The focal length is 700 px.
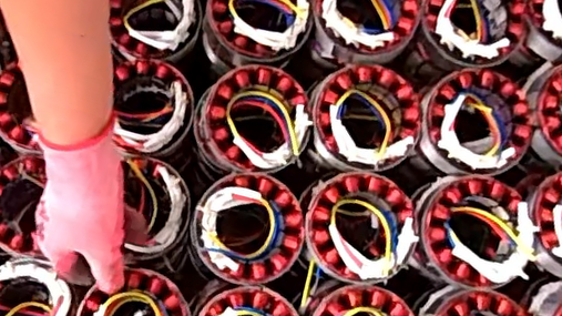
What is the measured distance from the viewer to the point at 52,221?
0.470 meters

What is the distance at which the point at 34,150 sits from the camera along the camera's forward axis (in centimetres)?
59.3

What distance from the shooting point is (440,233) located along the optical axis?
1.832 feet

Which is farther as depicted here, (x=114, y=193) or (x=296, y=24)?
(x=296, y=24)

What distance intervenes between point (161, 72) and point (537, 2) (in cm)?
32.3

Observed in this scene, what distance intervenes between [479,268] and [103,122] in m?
0.309

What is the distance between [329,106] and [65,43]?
0.795ft

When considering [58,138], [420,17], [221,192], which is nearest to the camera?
[58,138]

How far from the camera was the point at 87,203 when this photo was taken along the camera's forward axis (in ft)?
1.489

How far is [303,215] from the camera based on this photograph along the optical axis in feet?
1.848

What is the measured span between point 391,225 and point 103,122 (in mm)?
252

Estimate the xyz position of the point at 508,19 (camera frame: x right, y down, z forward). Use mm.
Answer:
(188, -115, 601)

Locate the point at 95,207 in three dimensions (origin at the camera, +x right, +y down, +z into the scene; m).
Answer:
(-0.124, 0.033, 0.460)

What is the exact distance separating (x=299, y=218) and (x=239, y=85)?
0.117 meters

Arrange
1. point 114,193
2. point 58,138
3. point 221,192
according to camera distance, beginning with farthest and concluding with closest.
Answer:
point 221,192 → point 114,193 → point 58,138

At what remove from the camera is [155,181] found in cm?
61.2

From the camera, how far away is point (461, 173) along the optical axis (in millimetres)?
578

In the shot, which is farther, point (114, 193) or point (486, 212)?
point (486, 212)

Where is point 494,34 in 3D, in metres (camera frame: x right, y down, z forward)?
(0.184, -0.107, 0.624)

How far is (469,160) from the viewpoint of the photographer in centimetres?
55.4

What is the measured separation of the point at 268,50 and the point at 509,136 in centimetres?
20.8

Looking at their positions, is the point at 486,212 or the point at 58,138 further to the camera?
the point at 486,212

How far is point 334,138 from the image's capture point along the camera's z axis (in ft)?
1.843
